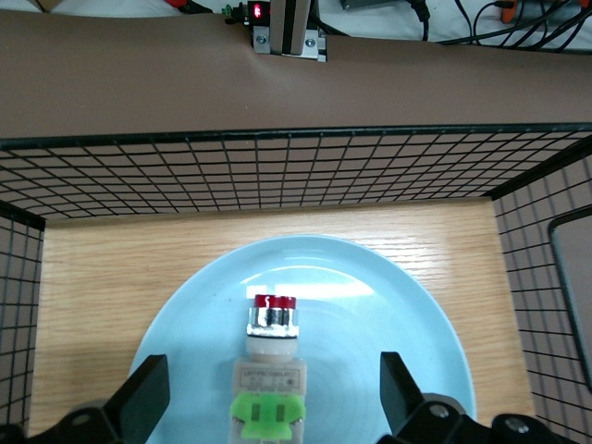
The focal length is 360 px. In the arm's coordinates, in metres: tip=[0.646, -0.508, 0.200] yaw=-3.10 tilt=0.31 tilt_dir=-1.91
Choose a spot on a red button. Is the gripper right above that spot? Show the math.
Red button: pixel (270, 357)
Going straight down, the gripper lands at: (274, 353)
Gap right in the image ~ -0.002 m
Gap up in the image ~ -0.002 m
Image right, in the arm's axes = (cos(yaw), sin(yaw)) = (cos(-3.10), sin(-3.10)) = (-0.999, -0.042)
Image up, in the arm's axes = (-sin(yaw), cos(yaw)) = (0.042, -0.999)
Move = gap right * image right + gap up * image up = -0.002 * (-0.999, -0.042) + (-0.002) * (0.042, -0.999) = (0.002, 0.002) m
Target = tip + move = (0.646, -0.508) + (0.002, 0.002) = (0.648, -0.506) m
Distance to move = sqrt(0.002**2 + 0.002**2) = 0.003 m
Lined up (within 0.02 m)? 0.003 < 0.02, so yes
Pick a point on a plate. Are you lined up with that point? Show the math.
Plate: pixel (398, 305)
Going straight down, the gripper lands at: (274, 353)
Gap right in the image ~ 0.076 m
Gap up in the image ~ 0.023 m
Image right, in the arm's axes = (cos(yaw), sin(yaw)) = (cos(-3.10), sin(-3.10)) = (-0.999, -0.042)
Image up, in the arm's axes = (-sin(yaw), cos(yaw)) = (0.042, -0.999)
Move = gap right * image right + gap up * image up = 0.076 * (-0.999, -0.042) + 0.023 * (0.042, -0.999) = (-0.075, -0.026) m
Target = tip + move = (0.646, -0.508) + (-0.075, -0.026) = (0.571, -0.534) m
Distance to move = sqrt((-0.075)**2 + (-0.026)**2) = 0.079 m
Lined up (within 0.02 m)? 0.079 >= 0.02, so no
